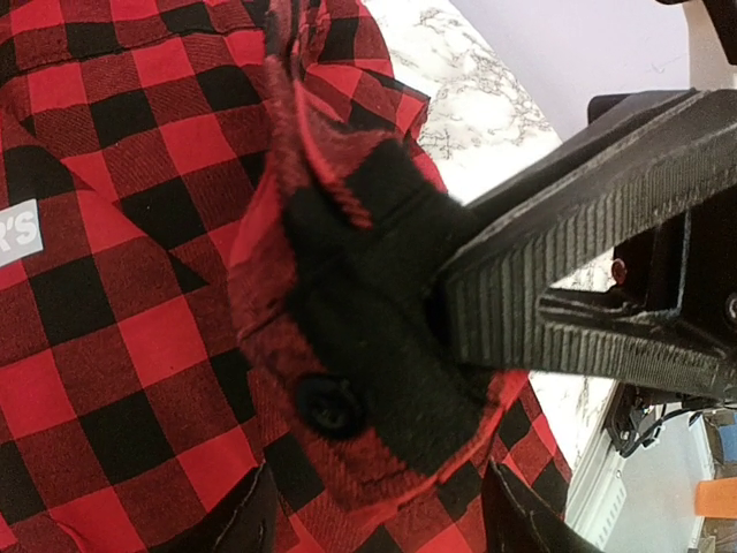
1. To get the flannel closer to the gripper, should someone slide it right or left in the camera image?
Right.
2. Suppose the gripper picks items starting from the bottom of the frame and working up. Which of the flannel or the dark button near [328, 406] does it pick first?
The dark button.
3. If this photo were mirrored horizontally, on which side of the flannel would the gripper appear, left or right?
Left.
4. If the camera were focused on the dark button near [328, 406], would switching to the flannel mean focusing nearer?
No.
